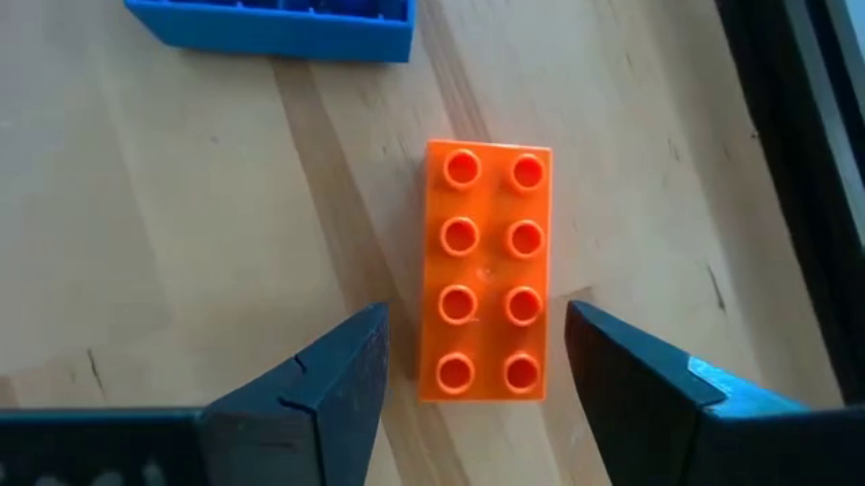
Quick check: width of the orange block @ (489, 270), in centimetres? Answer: Approximately 3.1 cm.
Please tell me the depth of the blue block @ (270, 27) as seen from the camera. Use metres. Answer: Approximately 0.106 m.
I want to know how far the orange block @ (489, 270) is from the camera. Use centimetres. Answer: Approximately 10.6 cm.
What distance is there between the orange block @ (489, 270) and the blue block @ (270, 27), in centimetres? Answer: Approximately 8.0 cm.
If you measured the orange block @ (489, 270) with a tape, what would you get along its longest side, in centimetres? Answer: Approximately 6.2 cm.
